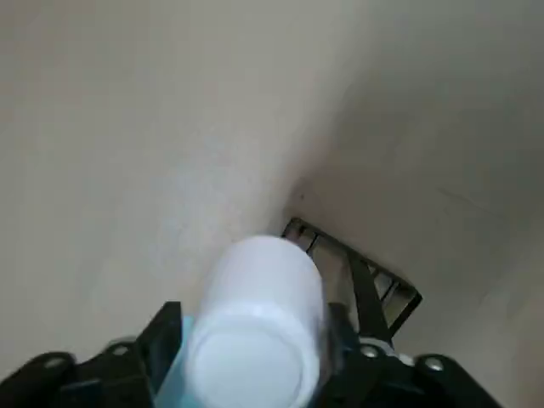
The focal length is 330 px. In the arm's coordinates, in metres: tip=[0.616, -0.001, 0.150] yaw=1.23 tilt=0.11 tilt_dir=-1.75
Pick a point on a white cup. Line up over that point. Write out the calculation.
White cup: at (256, 326)
Spot straight below the gripper: (256, 315)
Offset right in the image ~ 0.007 m
Offset up in the image ~ 0.011 m, ignoring height (the point only appears below the landing spot because of the viewpoint)
Image right, in the arm's axes = (cos(yaw), sin(yaw)) = (cos(1.23), sin(1.23)) = (0.334, 0.942)
Image up, in the arm's axes = (-sin(yaw), cos(yaw)) = (-0.942, 0.334)
Move = offset right * image right + offset up * image up = 0.007 * (0.334, 0.942) + 0.011 * (-0.942, 0.334) = (-0.008, 0.010) m
New position = tip + move = (0.616, -0.001) + (-0.008, 0.010) = (0.608, 0.009) m
Length of the move = sqrt((-0.008)**2 + 0.010**2) = 0.013 m
Lined up before moving (within 0.02 m)? 0.013 < 0.02, so yes
